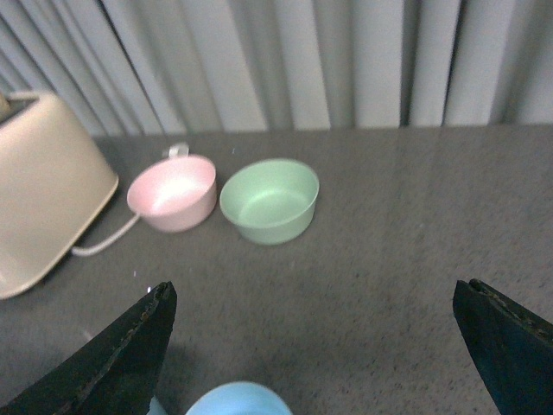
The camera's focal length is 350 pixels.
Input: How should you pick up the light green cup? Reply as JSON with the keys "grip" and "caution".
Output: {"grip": "close the fingers gently on opposite sides of the cup", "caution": "avoid knocking the cup next to it"}
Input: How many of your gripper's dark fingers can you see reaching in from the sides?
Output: Two
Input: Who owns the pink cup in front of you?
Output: Can't tell from the photo
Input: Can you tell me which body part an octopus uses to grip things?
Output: Suckers on its arms
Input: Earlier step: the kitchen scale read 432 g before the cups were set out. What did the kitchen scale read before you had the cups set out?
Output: The kitchen scale read 432 g.
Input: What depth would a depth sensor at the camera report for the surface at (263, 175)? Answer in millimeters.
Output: The depth is 459 mm.
